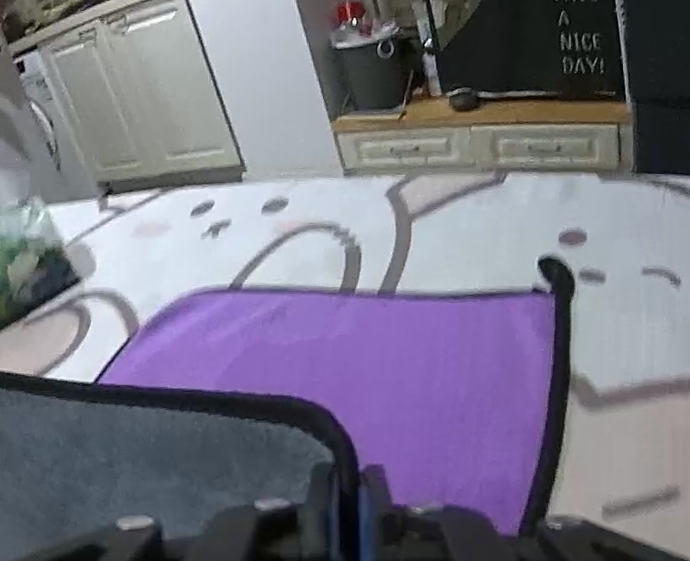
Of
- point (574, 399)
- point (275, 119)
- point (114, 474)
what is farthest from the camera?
point (275, 119)

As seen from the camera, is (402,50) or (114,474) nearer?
(114,474)

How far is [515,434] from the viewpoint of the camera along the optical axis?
0.904ft

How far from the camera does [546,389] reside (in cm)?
29.3

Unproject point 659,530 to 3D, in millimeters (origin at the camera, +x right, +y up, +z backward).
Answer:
(127, -98, -217)

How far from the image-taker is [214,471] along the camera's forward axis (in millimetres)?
167

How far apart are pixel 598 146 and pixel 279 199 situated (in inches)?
61.75

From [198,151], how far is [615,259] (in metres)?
2.376

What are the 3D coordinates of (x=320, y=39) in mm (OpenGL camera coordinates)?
(-85, 846, -2103)

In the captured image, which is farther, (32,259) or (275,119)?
(275,119)

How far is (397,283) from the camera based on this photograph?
15.97 inches

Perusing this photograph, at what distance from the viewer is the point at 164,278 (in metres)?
0.493

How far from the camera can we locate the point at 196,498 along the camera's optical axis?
6.56 inches

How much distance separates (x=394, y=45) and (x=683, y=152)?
4.299ft

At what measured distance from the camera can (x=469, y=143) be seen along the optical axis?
79.50 inches

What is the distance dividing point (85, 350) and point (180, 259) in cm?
11.6

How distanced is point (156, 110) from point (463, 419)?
8.129 ft

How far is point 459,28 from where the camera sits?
1.903 meters

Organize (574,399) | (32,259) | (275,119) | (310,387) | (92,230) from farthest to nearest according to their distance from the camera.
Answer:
(275,119) > (92,230) > (32,259) > (310,387) > (574,399)

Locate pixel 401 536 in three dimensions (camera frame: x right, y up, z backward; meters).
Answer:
(0.009, -0.041, -0.095)

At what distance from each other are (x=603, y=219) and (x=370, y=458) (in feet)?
0.789

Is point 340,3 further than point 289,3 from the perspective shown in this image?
Yes

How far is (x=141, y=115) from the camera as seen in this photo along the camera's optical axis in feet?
8.319
